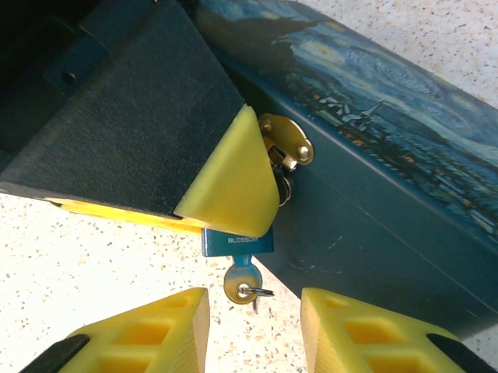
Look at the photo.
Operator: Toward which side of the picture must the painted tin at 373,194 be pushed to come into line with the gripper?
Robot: left
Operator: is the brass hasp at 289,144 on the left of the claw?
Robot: nope
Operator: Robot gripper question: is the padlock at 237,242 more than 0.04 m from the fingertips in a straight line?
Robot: nope
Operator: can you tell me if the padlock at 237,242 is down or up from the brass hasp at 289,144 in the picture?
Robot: down
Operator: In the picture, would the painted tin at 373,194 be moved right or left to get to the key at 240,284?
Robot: left
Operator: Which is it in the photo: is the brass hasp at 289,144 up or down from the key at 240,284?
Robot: up
